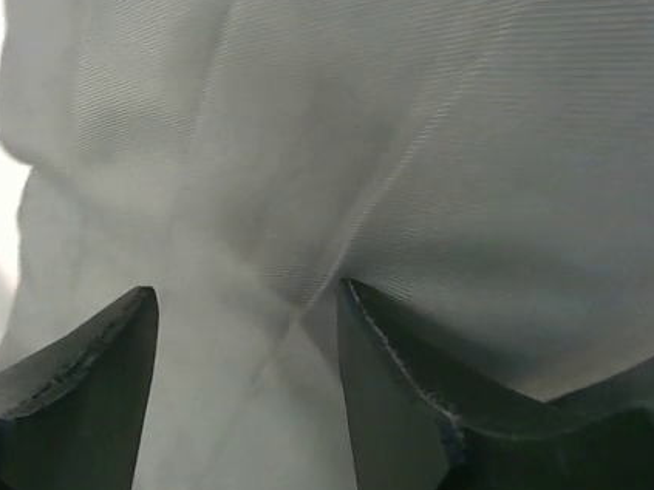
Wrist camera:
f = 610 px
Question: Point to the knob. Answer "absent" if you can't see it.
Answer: absent

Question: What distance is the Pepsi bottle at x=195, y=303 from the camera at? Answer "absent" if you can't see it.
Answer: absent

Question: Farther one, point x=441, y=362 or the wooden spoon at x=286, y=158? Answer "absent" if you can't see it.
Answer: absent

